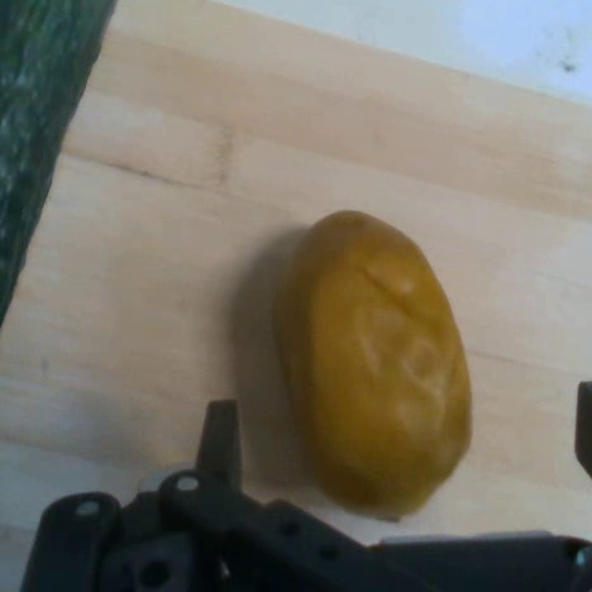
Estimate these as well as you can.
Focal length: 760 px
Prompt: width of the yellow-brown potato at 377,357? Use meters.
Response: 0.049 meters

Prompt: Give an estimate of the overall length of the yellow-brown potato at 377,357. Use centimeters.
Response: 8.5 centimeters

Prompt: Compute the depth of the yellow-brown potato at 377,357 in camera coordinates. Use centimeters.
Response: 19.4 centimeters

